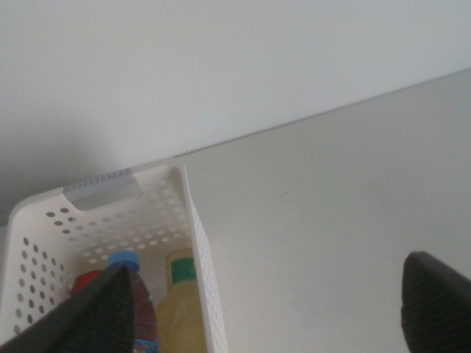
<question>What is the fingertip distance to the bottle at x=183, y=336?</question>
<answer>about 0.332 meters</answer>
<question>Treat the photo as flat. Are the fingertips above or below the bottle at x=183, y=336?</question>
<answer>above</answer>
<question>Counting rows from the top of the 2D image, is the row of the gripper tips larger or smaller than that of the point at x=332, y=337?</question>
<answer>smaller</answer>
